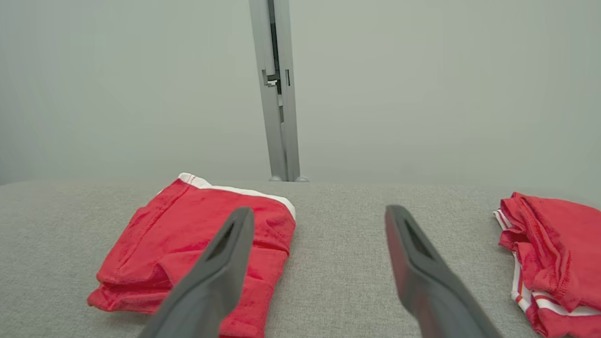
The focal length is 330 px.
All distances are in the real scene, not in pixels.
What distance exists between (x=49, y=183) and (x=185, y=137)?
332mm

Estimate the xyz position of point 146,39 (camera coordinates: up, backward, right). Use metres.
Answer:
(0.298, -0.786, -0.355)

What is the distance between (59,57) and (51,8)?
0.114m

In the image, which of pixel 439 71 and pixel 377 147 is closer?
pixel 439 71

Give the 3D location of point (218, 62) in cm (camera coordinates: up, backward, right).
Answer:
(24.2, -77.7, -18.6)

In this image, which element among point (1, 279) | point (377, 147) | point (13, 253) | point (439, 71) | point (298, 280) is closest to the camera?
point (298, 280)

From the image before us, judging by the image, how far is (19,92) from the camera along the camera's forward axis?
0.909 m

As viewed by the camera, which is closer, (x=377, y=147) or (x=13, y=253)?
(x=13, y=253)

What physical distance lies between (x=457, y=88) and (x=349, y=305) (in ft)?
1.914

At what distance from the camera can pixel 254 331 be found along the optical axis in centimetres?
24.7

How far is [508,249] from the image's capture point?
34.3 centimetres

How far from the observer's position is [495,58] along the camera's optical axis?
0.667 m

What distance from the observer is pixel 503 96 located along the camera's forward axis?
0.691 metres

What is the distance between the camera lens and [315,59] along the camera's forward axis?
73.3 cm

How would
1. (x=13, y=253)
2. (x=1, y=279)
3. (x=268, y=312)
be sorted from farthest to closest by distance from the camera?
(x=13, y=253)
(x=1, y=279)
(x=268, y=312)

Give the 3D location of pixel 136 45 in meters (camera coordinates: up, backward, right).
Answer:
(0.288, -0.796, -0.383)

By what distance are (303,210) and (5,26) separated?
942 mm

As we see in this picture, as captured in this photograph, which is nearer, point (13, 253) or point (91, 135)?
point (13, 253)

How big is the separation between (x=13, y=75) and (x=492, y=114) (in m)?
1.198

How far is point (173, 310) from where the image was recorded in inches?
2.74

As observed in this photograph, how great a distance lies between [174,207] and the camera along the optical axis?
351 millimetres

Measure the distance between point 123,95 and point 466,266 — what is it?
86.1cm

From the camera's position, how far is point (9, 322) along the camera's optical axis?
0.961 feet
